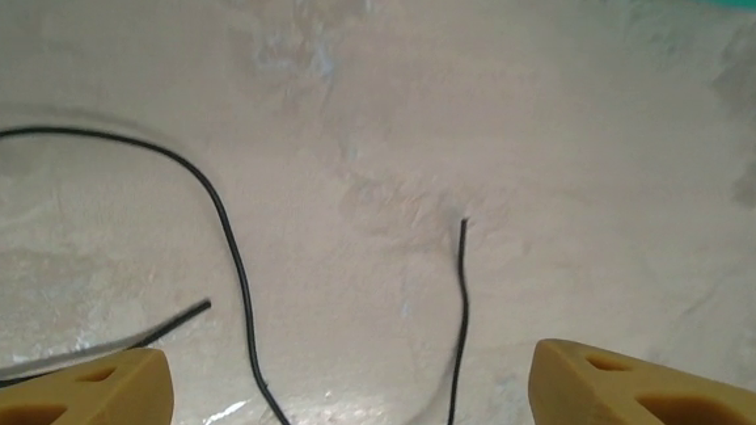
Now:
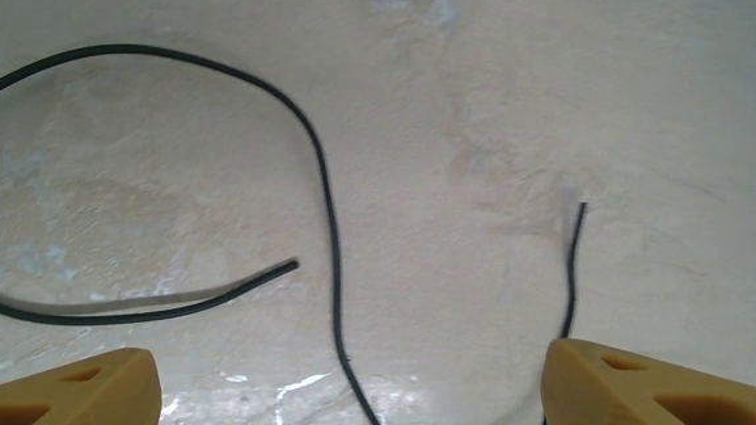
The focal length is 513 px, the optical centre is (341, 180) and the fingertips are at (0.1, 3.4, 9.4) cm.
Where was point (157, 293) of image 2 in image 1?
[79, 347]
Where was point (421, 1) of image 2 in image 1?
[301, 58]
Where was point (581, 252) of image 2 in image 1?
[468, 262]
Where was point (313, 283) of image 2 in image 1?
[227, 319]
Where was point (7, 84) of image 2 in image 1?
out of view
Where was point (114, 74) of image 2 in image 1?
[19, 152]
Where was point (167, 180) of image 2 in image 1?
[79, 242]
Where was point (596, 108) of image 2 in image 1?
[469, 134]
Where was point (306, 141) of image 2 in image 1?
[207, 194]
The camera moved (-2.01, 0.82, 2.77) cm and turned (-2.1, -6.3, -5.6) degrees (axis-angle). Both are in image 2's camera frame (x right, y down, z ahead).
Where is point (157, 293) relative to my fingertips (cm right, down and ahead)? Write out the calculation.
Match in image 1: (79, 347)
Lens distortion: small, but the point shifts too little to triangulate reliably
Depth ≈ 18.7 cm
Right of the camera = (x - centre x) * depth / focal length = (157 - 341) * 18.7 / 513 = -6.7 cm
Down from the camera = (y - centre y) * depth / focal length = (293 - 180) * 18.7 / 513 = 4.1 cm
From the fingertips = (right, down, depth) - fingertips = (-6.7, 4.1, 18.7) - (0.1, 3.4, 9.4) = (-6.8, 0.7, 9.3) cm
Would closing now pinch that exact spot? no
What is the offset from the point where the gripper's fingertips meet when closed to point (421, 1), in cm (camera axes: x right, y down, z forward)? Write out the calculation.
Match in image 1: (301, 58)
Lens distortion: small
Without the rotation = (301, 58) rotated by (2.1, 6.3, 5.6) degrees = (370, 38)
Shift in x = 370 - 421 = -51 px
Pixels from centre = 370 - 341 = 29 px
Depth = (focal length * move right - pixels from centre * move ahead) / shift = (513 * (-2.01) - 29 * 2.77) / (-51) = (-1031.13 - 80.33) / (-51) = -1111.46 / (-51) = 21.8 cm
Right of the camera = (x - centre x) * depth / focal length = (421 - 341) * 21.8 / 513 = 3.4 cm
Down from the camera = (y - centre y) * depth / focal length = (1 - 180) * 21.8 / 513 = -7.6 cm
From the fingertips = (right, down, depth) - fingertips = (3.4, -7.6, 21.8) - (0.1, 3.4, 9.4) = (3.3, -11.0, 12.4) cm
Would closing now pinch that exact spot? no
